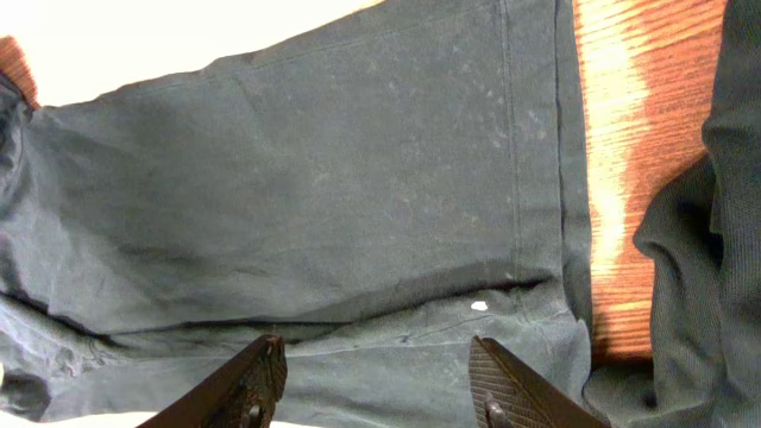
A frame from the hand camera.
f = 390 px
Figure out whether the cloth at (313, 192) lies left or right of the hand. left
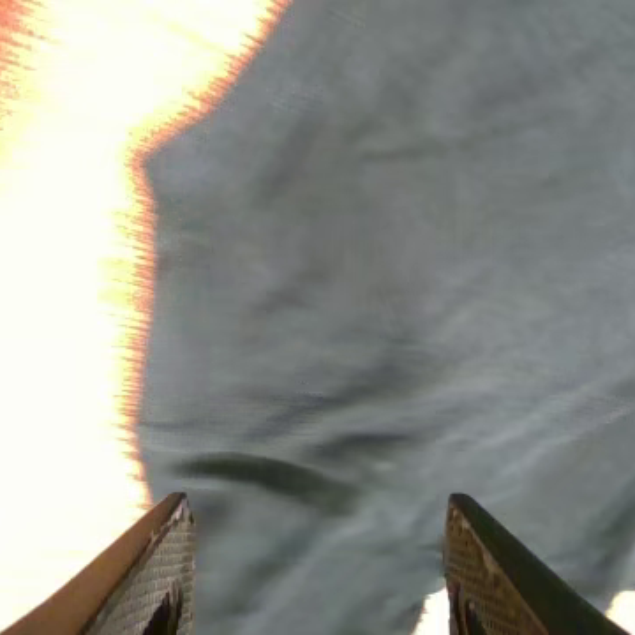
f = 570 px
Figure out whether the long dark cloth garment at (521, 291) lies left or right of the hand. right
